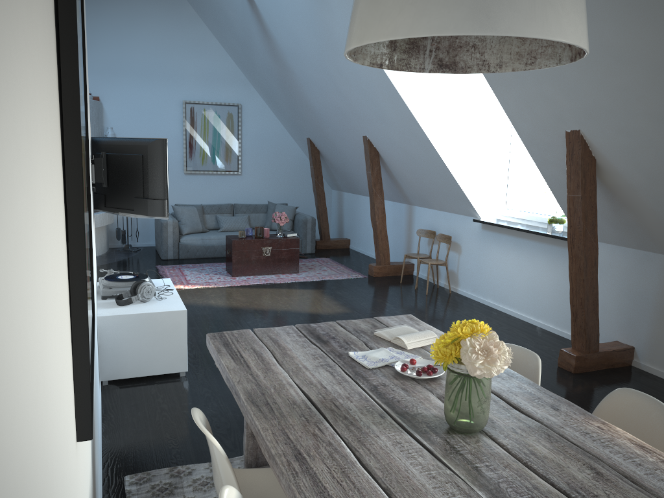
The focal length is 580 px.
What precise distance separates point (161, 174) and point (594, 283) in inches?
136

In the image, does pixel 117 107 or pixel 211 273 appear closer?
pixel 211 273

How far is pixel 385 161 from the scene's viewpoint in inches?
297

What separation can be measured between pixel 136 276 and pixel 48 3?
4.01m

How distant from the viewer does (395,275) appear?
25.9ft

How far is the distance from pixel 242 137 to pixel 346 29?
4.49 m

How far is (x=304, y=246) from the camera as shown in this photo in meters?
9.29

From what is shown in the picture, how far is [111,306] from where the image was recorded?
4.19 metres

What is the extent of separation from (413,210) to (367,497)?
6633mm

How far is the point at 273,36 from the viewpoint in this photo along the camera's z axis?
7431mm

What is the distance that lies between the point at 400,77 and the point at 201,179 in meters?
4.92

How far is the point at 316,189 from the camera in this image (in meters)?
9.63

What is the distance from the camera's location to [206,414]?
364cm

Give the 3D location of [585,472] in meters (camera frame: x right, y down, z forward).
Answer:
(0.72, 0.64, 1.64)

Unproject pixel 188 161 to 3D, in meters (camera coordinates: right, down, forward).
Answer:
(-2.40, -1.46, 9.62)

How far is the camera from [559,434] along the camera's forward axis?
6.14 ft

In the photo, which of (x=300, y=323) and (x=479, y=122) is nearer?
(x=300, y=323)

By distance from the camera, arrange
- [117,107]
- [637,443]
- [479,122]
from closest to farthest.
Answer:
1. [637,443]
2. [479,122]
3. [117,107]

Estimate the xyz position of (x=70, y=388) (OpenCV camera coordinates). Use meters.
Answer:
(-0.43, 0.23, 0.95)

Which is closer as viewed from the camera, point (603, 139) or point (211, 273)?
point (603, 139)

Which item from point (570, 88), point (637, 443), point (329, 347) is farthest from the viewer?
point (570, 88)

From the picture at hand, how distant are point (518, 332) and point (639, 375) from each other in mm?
1191

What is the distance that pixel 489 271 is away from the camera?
6.42 m
